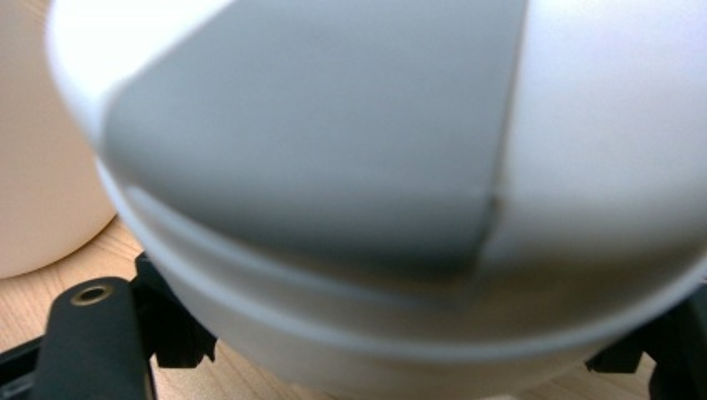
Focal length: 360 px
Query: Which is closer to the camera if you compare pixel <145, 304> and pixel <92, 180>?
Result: pixel <145, 304>
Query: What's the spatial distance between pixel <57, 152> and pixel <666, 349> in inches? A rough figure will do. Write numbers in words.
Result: seven inches
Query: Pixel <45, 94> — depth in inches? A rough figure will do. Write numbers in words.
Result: five inches
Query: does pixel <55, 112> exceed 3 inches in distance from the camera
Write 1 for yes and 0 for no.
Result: 1
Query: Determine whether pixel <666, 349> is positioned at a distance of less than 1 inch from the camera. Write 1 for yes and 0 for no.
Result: 0
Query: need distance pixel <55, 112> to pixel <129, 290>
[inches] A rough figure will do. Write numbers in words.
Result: four inches
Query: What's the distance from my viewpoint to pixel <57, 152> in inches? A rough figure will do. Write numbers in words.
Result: five inches
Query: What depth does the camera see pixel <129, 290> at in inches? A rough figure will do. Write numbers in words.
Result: three inches
